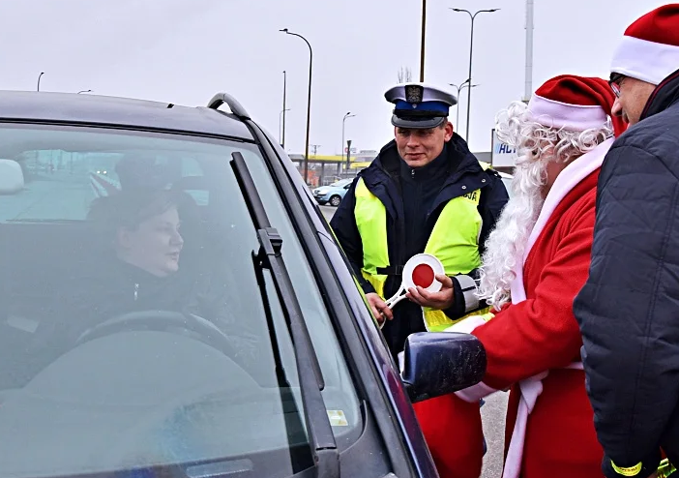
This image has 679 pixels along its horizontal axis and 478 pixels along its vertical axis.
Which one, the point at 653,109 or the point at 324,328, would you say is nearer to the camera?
the point at 324,328

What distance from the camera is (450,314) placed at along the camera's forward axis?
3.26 metres

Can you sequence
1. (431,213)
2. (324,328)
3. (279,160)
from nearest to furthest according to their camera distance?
(324,328), (279,160), (431,213)

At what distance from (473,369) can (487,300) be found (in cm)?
99

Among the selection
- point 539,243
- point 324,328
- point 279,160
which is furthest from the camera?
point 539,243

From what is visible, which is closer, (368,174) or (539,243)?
(539,243)

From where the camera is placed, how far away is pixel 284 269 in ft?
5.57

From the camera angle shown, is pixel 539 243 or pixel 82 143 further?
pixel 539 243

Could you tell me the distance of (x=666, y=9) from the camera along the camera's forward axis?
2084mm

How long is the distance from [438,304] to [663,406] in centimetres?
142

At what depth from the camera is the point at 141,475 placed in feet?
4.58

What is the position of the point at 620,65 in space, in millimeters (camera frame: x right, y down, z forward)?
(664, -411, 2136)

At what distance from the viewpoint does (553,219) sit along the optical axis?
2568 mm

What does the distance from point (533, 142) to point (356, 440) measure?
1.50 m

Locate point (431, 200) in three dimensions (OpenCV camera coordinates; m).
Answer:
(0.36, -0.15, 3.62)

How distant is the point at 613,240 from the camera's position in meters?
1.81

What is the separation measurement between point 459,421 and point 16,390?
162 cm

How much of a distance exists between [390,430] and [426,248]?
204 cm

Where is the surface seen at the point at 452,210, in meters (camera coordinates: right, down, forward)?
(0.43, -0.11, 3.47)

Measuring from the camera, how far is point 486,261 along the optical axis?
9.64 ft

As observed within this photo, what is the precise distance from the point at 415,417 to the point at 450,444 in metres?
1.30

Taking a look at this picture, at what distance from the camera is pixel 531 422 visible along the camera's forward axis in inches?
99.1

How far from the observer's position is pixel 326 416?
1.46m
